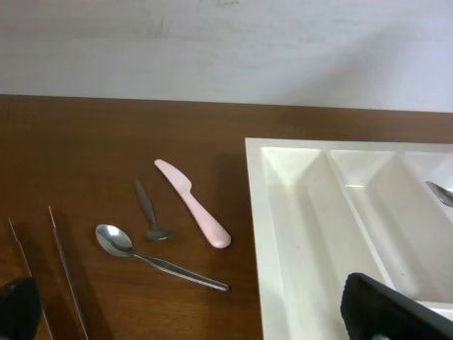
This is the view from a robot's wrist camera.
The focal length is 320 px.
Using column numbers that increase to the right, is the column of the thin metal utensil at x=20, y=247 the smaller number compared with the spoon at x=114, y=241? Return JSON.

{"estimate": "yes"}

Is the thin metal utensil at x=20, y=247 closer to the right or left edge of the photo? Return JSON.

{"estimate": "left"}

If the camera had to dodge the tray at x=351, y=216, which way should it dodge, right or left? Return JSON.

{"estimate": "left"}

